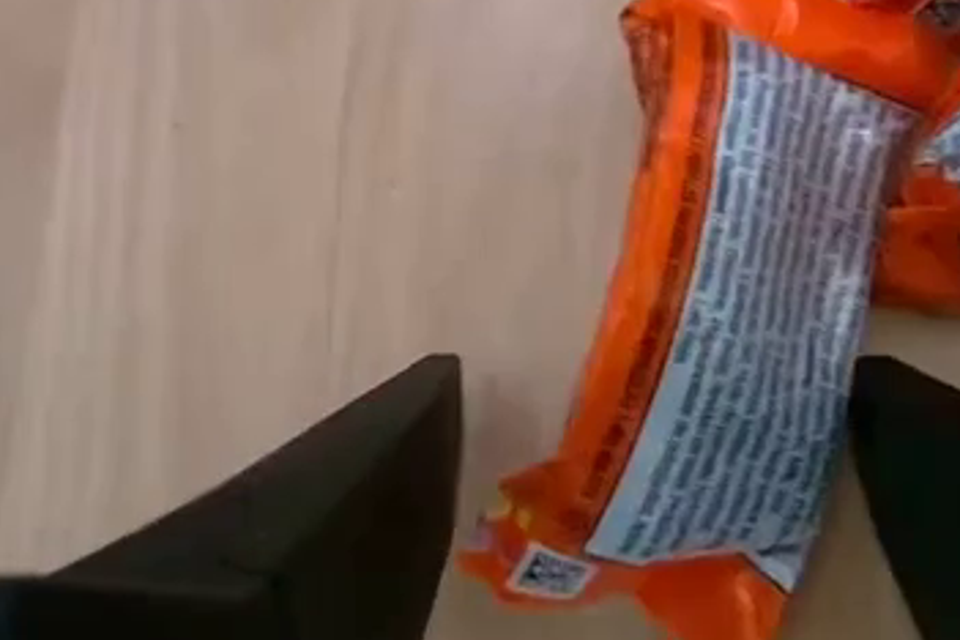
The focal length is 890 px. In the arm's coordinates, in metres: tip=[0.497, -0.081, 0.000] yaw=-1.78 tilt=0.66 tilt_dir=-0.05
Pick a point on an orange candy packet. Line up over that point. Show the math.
Orange candy packet: at (737, 299)
Spot straight below the gripper: (674, 395)
Error right in the picture ≈ 0.008 m
Error up in the picture ≈ 0.008 m
Picture right, in the arm's axes = (cos(yaw), sin(yaw)) = (cos(-1.78), sin(-1.78)) = (-0.208, -0.978)
Picture up, in the arm's axes = (-sin(yaw), cos(yaw)) = (0.978, -0.208)
Move = error right × picture right + error up × picture up = 0.008 × (-0.208, -0.978) + 0.008 × (0.978, -0.208) = (0.006, -0.009) m
New position = tip + move = (0.497, -0.081) + (0.006, -0.009) = (0.503, -0.090) m
Distance to move = √(0.006² + (-0.009)²) = 0.011 m
Lined up before the move (within 0.02 m)? 0.011 < 0.02, so yes
